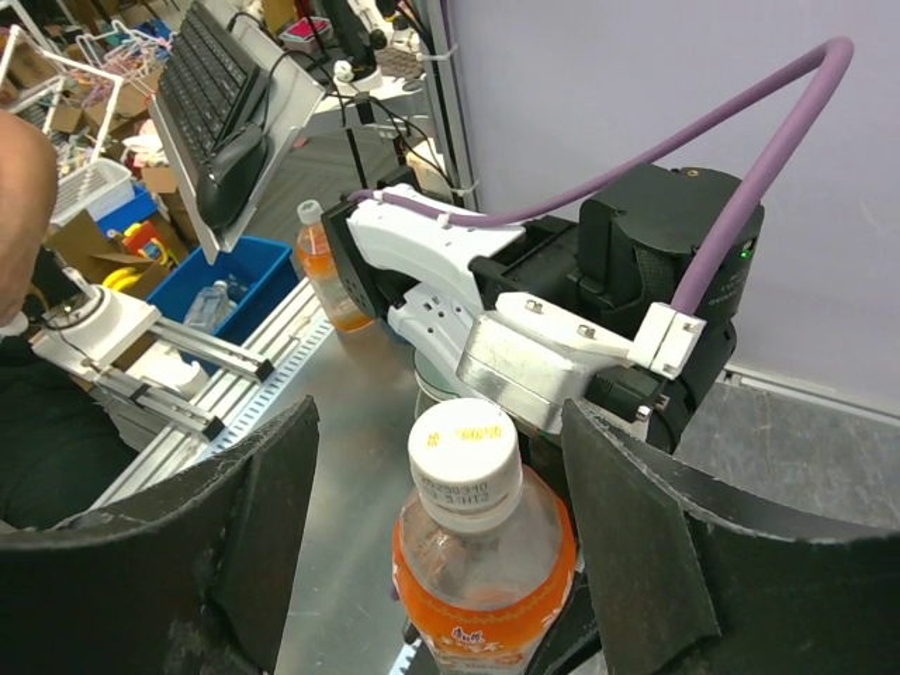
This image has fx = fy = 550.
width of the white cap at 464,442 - 0.028 metres
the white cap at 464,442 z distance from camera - 0.145 metres
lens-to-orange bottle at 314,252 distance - 0.733 metres
